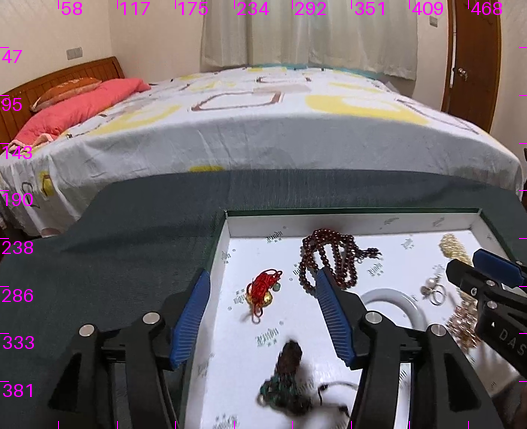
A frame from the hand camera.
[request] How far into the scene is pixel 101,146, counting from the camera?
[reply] Pixel 101,146 sits about 419 millimeters away.
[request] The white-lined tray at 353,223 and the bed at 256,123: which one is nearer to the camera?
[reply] The white-lined tray is the nearer one.
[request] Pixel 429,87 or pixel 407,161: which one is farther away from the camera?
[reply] Pixel 429,87 lies farther out.
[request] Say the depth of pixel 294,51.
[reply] 1326 millimeters.
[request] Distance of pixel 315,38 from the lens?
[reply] 1260 millimeters or so.
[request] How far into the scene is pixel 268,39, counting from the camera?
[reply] The depth is 1285 millimeters.
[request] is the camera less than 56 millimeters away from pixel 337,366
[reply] No
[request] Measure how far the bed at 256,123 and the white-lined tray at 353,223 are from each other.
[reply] Just about 251 millimeters.
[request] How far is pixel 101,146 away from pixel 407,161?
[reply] Roughly 647 millimeters.
